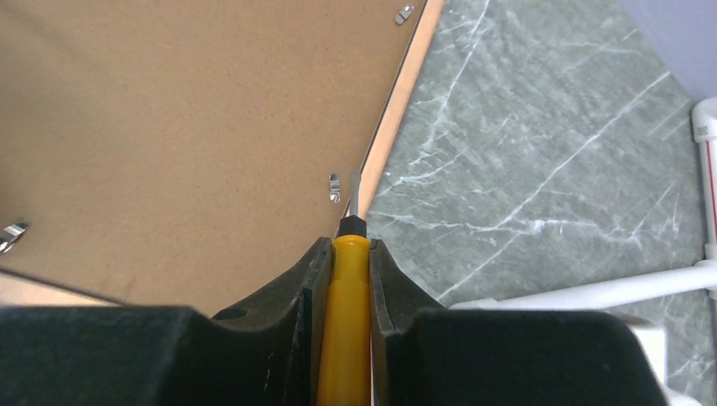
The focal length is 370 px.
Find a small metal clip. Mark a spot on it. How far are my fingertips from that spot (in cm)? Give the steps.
Where the fingertips would meet: pixel (350, 247), depth ≈ 14.9 cm
Small metal clip: pixel (335, 185), depth ≈ 28.5 cm
Ahead = object depth - fingertip depth = 28.5 - 14.9 = 13.6 cm
Right of the fingertips ≈ -1.7 cm
Down from the fingertips ≈ -3.1 cm
Distance = √(ahead² + right² + down²) = √(13.6² + (-1.7)² + (-3.1)²) = 14.1 cm
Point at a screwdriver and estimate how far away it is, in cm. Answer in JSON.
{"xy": [344, 367], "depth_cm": 9.6}
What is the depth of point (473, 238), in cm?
33.6
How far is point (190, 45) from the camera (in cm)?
25.8
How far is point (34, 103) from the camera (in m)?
0.225
